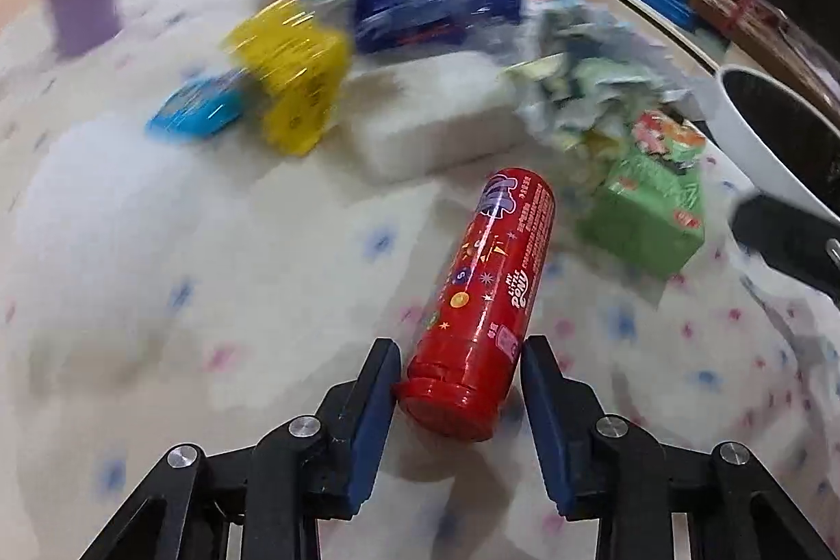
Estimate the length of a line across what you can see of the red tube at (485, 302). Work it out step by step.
Actual size ≈ 2.6 cm
Opposite edges: (443, 287), (529, 319)
Size in pixels = √((529 − 443)² + (319 − 287)²) = 92 px
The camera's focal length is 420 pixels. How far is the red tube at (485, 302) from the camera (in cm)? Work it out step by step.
Depth = focal length × actual size / size in pixels = 420 × 2.6 / 92 = 11.9 cm
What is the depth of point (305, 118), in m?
0.164
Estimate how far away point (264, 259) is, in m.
0.143
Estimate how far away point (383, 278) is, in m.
0.147
